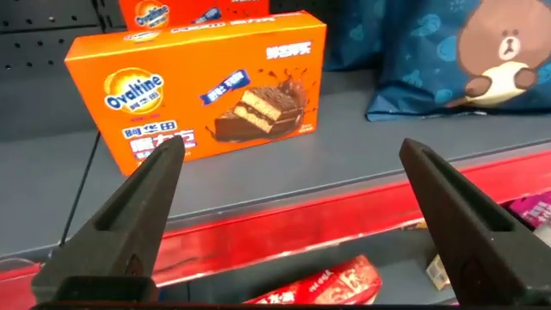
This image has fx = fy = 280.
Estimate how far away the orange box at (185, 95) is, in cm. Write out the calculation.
Physical size: about 19.9 cm
Opposite edges: (88, 108), (320, 78)
Size in the image = sqrt((320 - 88)^2 + (108 - 78)^2) = 234 px
Distance from the camera = focal length * physical size / size in the image = 280 * 19.9 / 234 = 23.8 cm
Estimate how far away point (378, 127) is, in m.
0.317
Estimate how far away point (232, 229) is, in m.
0.231
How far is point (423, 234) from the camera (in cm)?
72.6
